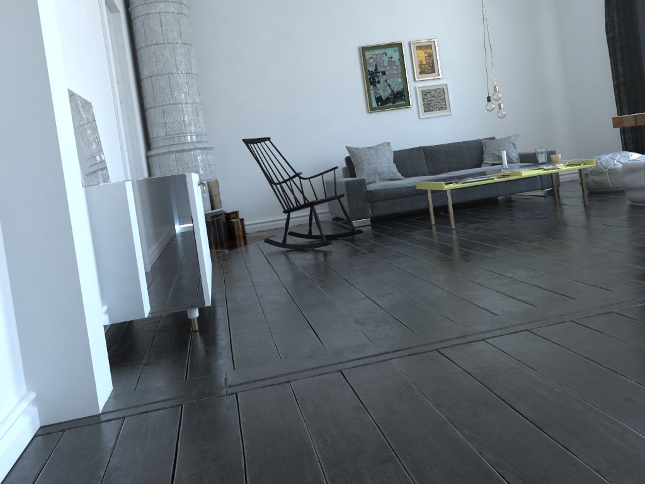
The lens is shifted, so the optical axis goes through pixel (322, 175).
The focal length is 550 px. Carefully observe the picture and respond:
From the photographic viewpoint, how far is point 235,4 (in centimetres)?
648

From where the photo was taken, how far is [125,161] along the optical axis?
4214 mm

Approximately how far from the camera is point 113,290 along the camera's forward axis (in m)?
2.44

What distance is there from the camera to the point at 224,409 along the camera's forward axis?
1664 millimetres

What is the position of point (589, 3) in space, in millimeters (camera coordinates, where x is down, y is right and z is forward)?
(-2073, 3218, 6675)

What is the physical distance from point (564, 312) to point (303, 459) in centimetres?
124

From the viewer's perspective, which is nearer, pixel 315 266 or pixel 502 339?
pixel 502 339

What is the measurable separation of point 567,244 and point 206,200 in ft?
12.0

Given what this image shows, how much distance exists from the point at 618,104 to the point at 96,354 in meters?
6.19

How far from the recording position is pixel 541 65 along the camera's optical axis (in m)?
7.23

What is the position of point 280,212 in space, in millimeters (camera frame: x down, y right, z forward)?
(429, -496, 6569)

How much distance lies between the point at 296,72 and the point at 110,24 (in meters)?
2.25

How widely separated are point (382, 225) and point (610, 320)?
3.47m

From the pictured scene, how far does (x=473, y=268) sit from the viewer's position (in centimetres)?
305

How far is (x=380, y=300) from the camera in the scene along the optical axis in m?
2.66

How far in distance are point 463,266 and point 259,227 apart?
3.69 m

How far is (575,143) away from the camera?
7.31 meters

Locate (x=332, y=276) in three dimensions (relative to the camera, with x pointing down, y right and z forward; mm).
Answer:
(611, 59, 3354)

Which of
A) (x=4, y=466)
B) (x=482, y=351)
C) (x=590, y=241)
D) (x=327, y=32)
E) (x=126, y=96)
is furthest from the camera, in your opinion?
(x=327, y=32)

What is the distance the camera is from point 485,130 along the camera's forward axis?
7079 millimetres

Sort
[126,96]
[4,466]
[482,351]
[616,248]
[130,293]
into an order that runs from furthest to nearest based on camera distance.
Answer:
[126,96] → [616,248] → [130,293] → [482,351] → [4,466]

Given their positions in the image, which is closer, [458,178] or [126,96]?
[126,96]

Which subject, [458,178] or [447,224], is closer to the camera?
[447,224]
